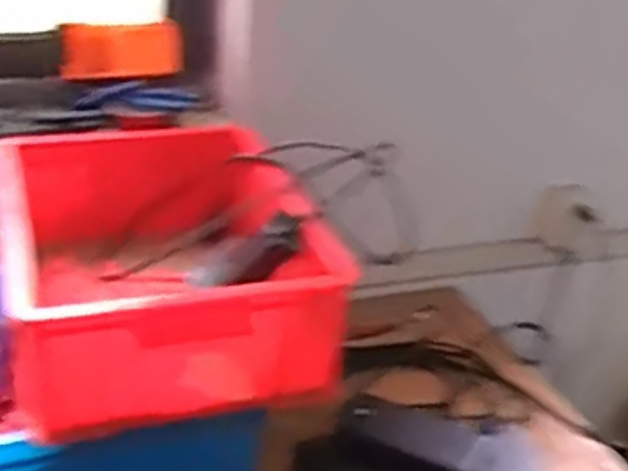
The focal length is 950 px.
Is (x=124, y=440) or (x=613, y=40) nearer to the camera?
(x=124, y=440)

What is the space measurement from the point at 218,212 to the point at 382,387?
284 mm

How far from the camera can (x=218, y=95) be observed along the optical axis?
1243 millimetres

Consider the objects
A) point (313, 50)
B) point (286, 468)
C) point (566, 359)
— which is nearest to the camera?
point (286, 468)

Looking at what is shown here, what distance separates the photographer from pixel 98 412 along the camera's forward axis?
2.752 ft

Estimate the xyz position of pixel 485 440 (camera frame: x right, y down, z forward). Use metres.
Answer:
(0.179, 0.215, 0.999)

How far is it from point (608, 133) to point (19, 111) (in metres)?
0.835

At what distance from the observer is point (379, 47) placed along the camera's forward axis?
1.298 m

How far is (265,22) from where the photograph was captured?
1210 mm

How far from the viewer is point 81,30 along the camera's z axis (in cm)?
115.9

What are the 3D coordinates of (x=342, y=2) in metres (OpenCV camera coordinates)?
(0.038, -0.305, 1.245)

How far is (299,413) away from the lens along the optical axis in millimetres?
1079

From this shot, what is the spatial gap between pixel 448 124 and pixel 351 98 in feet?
0.530

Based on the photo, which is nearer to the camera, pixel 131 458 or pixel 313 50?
pixel 131 458

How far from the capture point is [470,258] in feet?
4.467

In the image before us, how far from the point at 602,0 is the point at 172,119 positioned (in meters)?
0.650

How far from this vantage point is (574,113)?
4.594 feet

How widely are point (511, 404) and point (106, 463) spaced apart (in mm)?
495

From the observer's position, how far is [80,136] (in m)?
1.111

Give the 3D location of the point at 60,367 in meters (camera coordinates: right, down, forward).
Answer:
(-0.211, 0.110, 0.796)

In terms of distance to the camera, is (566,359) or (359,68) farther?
(566,359)

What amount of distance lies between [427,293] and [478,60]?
13.41 inches

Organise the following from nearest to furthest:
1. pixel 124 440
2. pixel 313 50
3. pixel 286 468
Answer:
pixel 124 440
pixel 286 468
pixel 313 50
